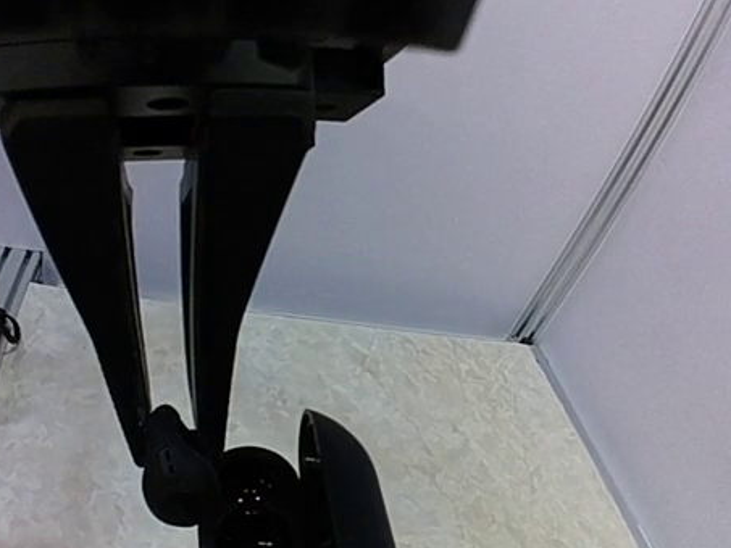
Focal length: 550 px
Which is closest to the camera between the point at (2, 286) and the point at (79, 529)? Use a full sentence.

Between the point at (2, 286) and the point at (79, 529), the one closer to the camera is the point at (79, 529).

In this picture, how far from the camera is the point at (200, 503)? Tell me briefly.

The point at (200, 503) is at a depth of 10.0 cm.

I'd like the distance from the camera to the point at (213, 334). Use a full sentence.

The distance between the lens and the point at (213, 334) is 10.5 cm.

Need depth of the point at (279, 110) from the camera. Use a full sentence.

From where the picture was taken, the point at (279, 110) is about 9.3 cm away.

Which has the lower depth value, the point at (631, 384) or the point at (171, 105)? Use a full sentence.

Of the point at (631, 384) and the point at (171, 105), the one in front from the camera's view is the point at (171, 105).

